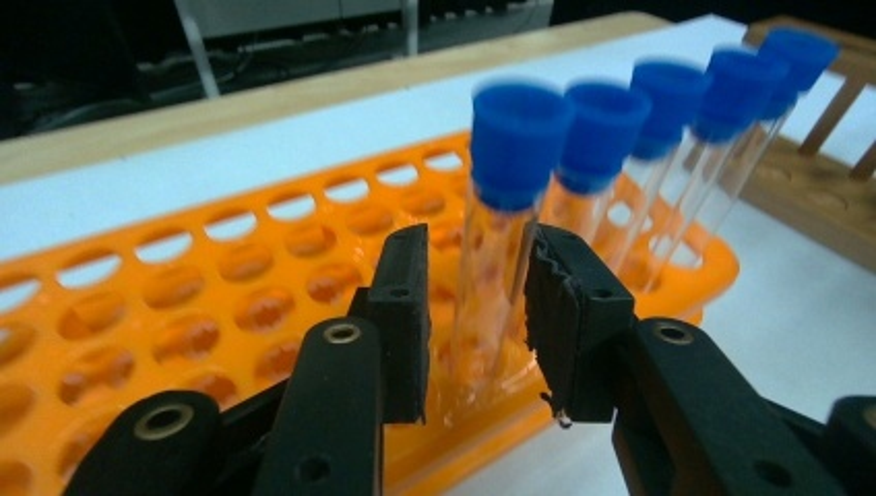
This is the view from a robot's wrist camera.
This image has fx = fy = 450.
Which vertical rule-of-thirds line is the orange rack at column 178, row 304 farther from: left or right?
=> Right
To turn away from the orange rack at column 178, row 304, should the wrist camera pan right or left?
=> Right
